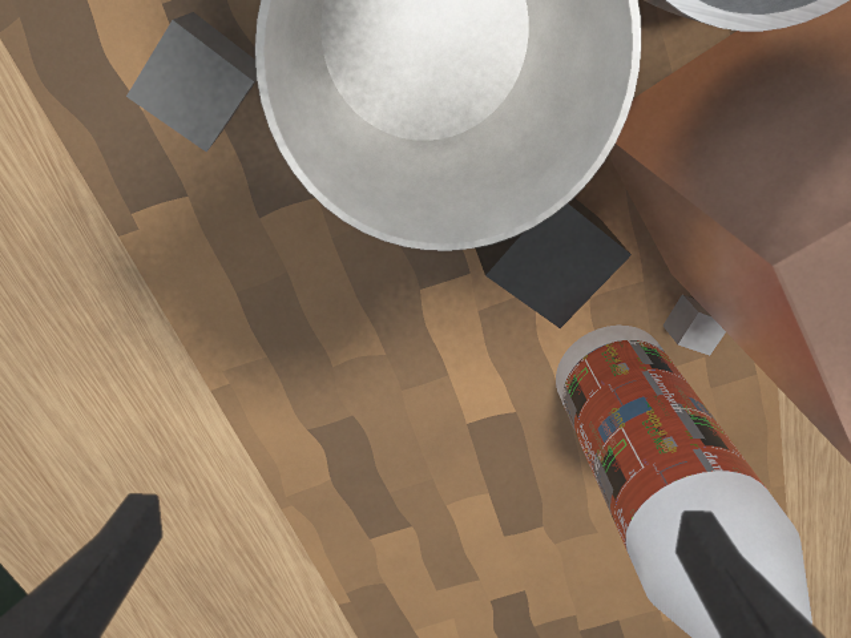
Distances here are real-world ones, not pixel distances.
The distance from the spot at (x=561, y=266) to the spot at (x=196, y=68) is 15.8 cm.
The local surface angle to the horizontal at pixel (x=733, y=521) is 66 deg.
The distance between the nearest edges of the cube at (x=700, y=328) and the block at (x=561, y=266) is 6.3 cm.
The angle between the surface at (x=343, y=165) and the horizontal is 85 deg.
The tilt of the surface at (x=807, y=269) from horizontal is 0 deg.
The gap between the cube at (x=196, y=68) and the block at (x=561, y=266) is 11.4 cm.
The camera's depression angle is 61 deg.
